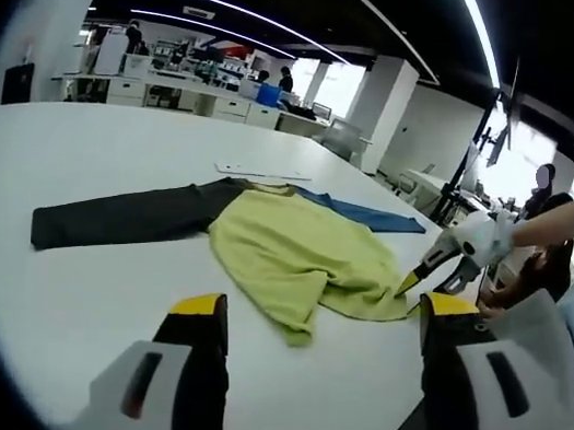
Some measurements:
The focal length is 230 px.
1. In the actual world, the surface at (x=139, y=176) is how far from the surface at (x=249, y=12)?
roughly 530.2 cm
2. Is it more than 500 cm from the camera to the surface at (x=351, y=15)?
no
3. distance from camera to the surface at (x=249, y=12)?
roughly 351.0 cm
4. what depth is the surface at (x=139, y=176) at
roughly 38.1 cm
